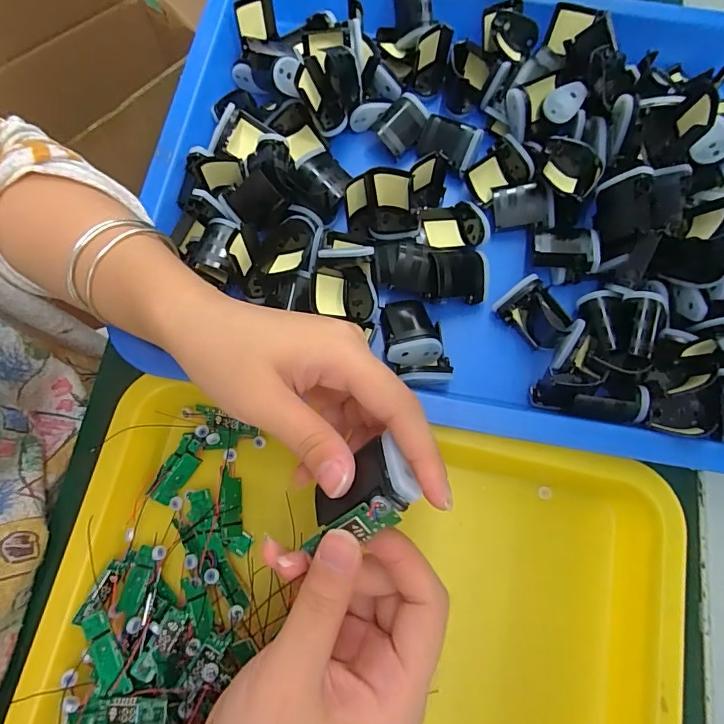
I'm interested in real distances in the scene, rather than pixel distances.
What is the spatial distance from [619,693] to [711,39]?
446 mm

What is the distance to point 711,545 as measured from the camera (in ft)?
0.916

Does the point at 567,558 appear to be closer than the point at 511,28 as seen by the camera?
Yes

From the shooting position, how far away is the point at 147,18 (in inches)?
33.59

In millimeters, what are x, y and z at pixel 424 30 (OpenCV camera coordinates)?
(45, -243, 335)

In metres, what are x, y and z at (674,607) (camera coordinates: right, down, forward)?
(0.171, 0.134, 0.250)

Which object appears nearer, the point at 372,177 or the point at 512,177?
the point at 372,177

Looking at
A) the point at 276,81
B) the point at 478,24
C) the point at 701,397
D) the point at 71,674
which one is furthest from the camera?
the point at 478,24

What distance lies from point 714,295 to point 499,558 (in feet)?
0.703

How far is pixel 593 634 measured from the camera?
0.849 ft

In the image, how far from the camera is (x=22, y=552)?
0.818ft

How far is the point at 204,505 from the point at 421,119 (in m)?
0.308

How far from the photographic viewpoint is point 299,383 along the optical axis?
187 mm

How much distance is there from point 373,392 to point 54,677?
231 mm

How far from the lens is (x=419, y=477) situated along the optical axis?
171 millimetres

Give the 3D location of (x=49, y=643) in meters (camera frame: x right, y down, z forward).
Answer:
(-0.162, 0.146, 0.237)

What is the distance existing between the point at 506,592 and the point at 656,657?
7.9cm

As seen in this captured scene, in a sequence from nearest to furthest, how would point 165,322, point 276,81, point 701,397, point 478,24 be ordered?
1. point 165,322
2. point 701,397
3. point 276,81
4. point 478,24

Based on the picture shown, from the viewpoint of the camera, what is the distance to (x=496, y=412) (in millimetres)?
265

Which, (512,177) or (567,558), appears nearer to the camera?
(567,558)

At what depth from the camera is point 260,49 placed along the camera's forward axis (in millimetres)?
341

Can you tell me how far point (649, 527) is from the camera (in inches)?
10.36

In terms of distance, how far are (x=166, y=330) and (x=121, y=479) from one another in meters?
0.118
